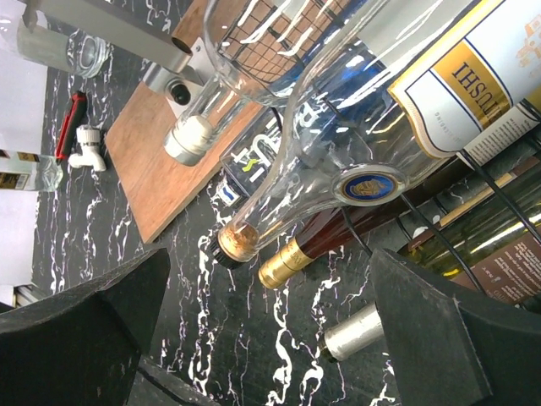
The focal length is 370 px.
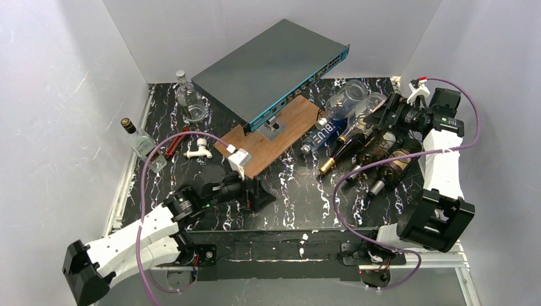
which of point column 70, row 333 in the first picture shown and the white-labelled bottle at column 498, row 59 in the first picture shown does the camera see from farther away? The white-labelled bottle at column 498, row 59 in the first picture shown.
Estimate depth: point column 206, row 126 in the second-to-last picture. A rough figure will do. 276 mm.
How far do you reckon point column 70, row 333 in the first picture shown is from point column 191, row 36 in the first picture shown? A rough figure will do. 514 mm.
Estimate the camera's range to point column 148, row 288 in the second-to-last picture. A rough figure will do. 125 mm.
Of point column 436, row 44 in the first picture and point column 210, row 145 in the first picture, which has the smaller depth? Point column 436, row 44 in the first picture.
